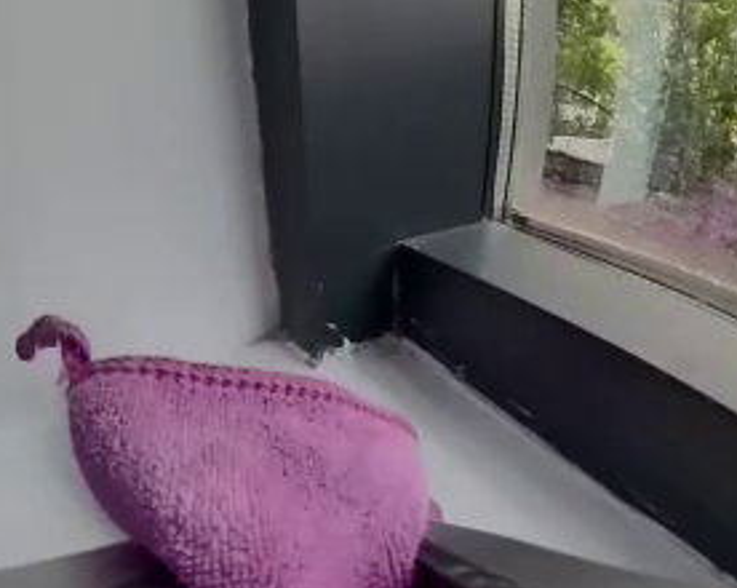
Tell me the distance from the camera to the upright post at (353, 17).
Answer: approximately 13.7cm
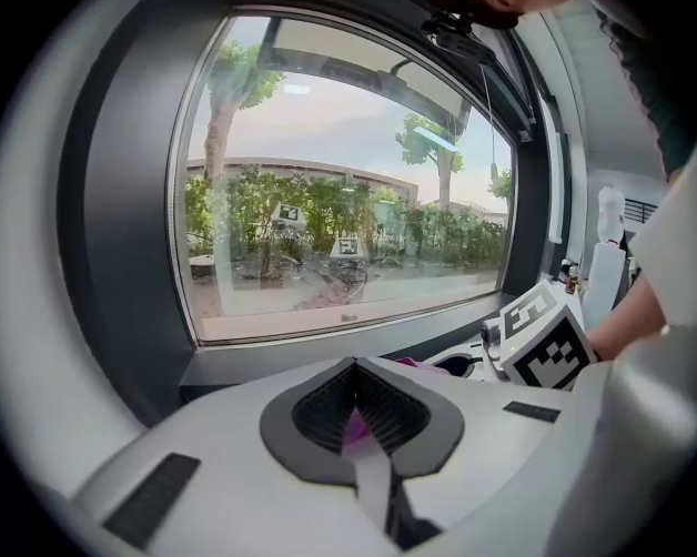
Tell me the distance from the camera to the spot at (333, 226).
Answer: approximately 24.6cm
